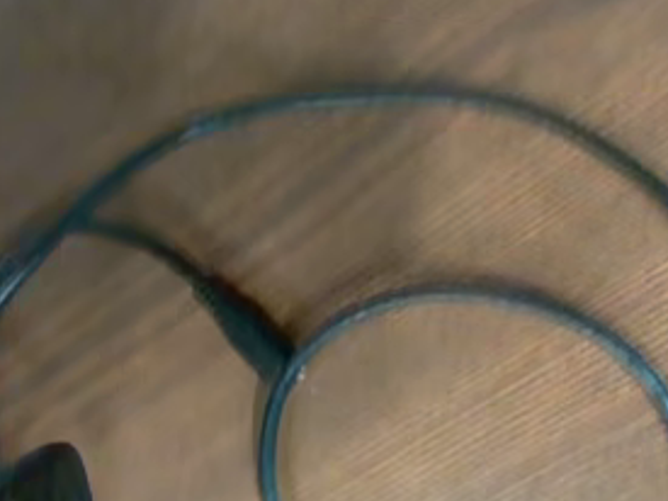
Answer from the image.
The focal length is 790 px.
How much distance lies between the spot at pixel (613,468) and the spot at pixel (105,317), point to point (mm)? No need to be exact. 181 millimeters
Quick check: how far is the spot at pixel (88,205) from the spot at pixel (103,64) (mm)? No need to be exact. 49 millimeters
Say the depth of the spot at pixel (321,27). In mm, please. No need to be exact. 247 millimeters
